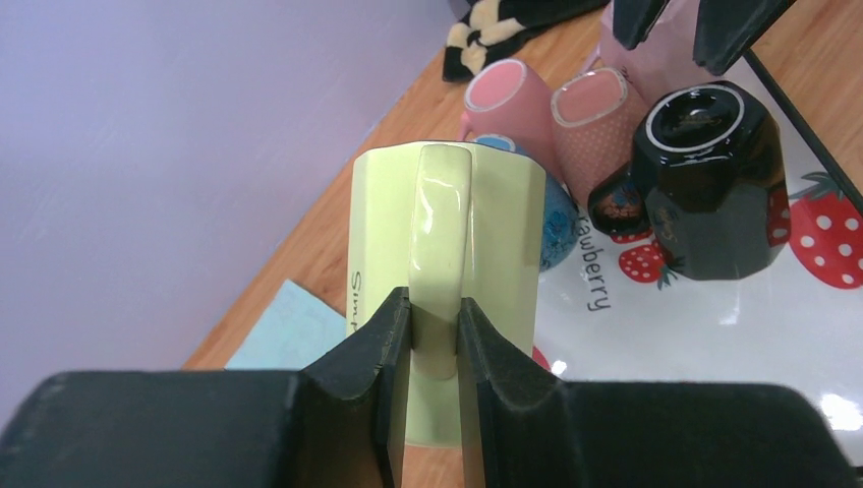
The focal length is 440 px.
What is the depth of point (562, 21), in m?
0.528
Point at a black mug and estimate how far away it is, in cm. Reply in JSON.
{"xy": [702, 175], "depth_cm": 22.4}
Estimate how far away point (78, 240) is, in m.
0.492
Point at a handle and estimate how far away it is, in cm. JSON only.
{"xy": [442, 202], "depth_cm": 13.4}
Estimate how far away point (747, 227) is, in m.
0.247
